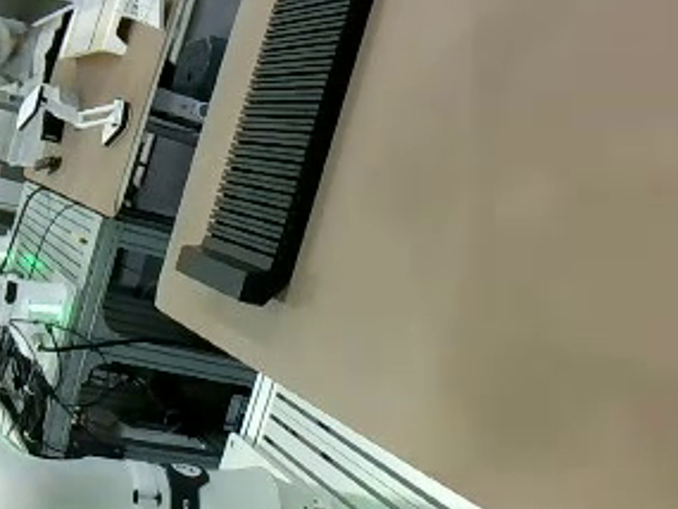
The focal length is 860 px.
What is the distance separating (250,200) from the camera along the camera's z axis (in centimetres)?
89.9

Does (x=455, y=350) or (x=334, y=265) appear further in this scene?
(x=334, y=265)

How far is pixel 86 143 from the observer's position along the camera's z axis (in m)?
2.150

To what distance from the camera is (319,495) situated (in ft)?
3.160

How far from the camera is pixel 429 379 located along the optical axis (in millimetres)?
636

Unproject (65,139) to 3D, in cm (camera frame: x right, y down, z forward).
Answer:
(-77.6, -33.6, 234.3)

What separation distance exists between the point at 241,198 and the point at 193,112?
1.293 metres

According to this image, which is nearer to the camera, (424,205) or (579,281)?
(579,281)

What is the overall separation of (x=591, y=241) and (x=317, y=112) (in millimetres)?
366

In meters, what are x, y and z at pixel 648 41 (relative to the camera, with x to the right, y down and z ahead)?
(0.206, -0.142, 0.533)

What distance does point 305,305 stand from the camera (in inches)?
31.70

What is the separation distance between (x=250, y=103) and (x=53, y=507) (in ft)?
1.628

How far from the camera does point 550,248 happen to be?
0.568 metres

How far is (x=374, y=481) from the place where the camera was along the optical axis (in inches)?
35.02

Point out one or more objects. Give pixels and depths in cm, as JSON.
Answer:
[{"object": "rack", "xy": [291, 67], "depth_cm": 90.1}]

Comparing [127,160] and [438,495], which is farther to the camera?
[127,160]

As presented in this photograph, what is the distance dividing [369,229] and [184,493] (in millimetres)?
406

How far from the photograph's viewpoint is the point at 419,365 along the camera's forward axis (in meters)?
0.650
